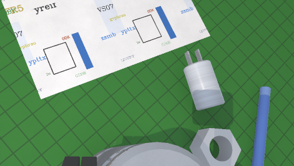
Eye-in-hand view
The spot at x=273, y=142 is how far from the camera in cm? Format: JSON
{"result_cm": 29.8}
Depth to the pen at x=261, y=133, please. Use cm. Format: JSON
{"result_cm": 28.4}
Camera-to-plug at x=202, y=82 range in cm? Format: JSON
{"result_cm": 25.9}
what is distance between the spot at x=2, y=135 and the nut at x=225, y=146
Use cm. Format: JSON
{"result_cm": 22.1}
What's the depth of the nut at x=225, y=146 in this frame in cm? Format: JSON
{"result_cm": 26.4}
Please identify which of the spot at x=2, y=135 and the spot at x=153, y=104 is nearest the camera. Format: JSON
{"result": "spot at x=2, y=135"}
